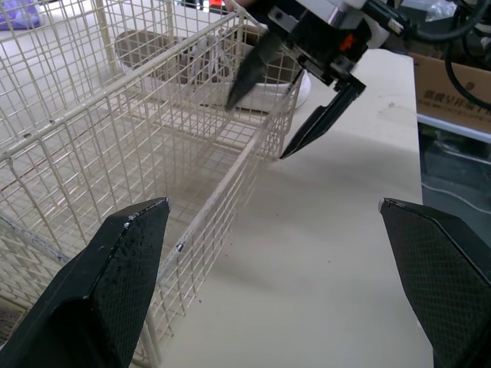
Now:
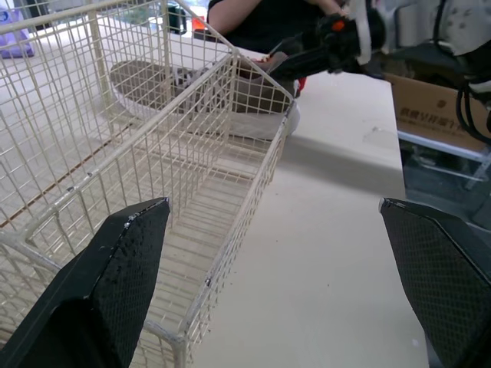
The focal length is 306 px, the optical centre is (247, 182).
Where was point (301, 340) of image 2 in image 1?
[293, 317]
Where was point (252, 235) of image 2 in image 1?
[251, 209]
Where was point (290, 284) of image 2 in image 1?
[287, 260]
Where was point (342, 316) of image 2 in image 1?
[340, 295]
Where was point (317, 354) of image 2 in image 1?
[309, 333]
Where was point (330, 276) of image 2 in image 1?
[330, 254]
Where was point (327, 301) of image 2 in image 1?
[325, 280]
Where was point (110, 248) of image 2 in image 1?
on the gripper
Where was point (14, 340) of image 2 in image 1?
on the gripper
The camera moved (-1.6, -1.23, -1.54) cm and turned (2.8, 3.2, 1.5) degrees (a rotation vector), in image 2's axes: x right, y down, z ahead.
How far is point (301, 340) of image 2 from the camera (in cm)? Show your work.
Match in image 1: (293, 317)
Lens distortion: small
With the camera's turn undone = (293, 317) rotated by (-2.8, -3.2, -1.5) degrees = (280, 333)
Disparity in x = 280 − 301 = -21 px
Pixels from centre = 280 − 247 = 33 px
Depth = (focal length × move right − pixels from centre × move ahead) / disparity = (306 × (-1.6) − 33 × (-1.54)) / (-21) = (-489.6 − (-50.82)) / (-21) = -438.78 / (-21) = 20.9 cm
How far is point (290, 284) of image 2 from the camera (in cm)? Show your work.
Match in image 1: (287, 260)
Lens distortion: small
With the camera's turn undone = (287, 260) rotated by (-2.8, -3.2, -1.5) degrees = (272, 275)
Disparity in x = 272 − 290 = -18 px
Pixels from centre = 272 − 247 = 25 px
Depth = (focal length × move right − pixels from centre × move ahead) / disparity = (306 × (-1.6) − 25 × (-1.54)) / (-18) = (-489.6 − (-38.5)) / (-18) = -451.1 / (-18) = 25.1 cm
